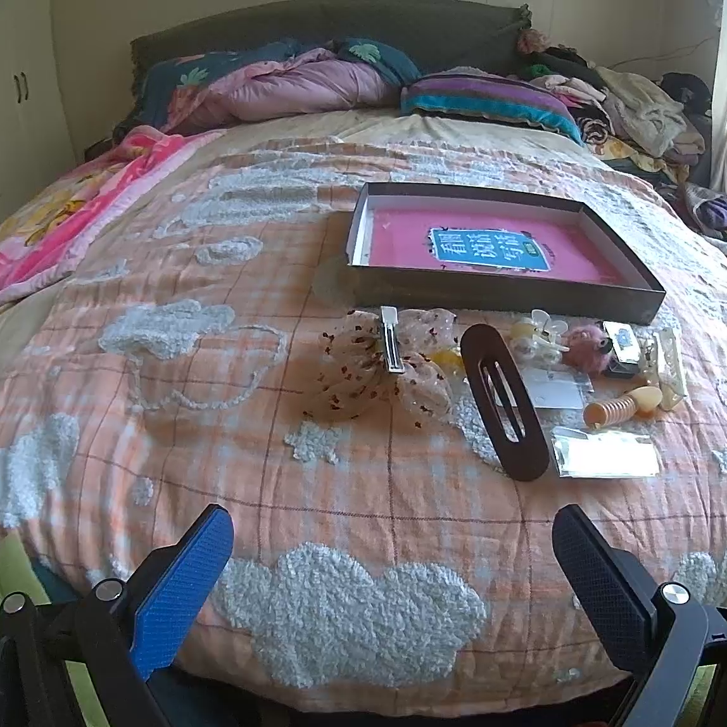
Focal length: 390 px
> Picture the camera frozen in place: which way must the long dark brown clip move to reach the horizontal centre of the image?
left
> Down or up in the picture: which way must the long dark brown clip go to end up at the blue card?
up
> Is the width of the long dark brown clip under 8 centimetres? Write 1 for yes and 0 for no.
1
> Thinking about the long dark brown clip, would the blue card need to go farther away from the camera or closer to the camera to end up in the same spot?
closer
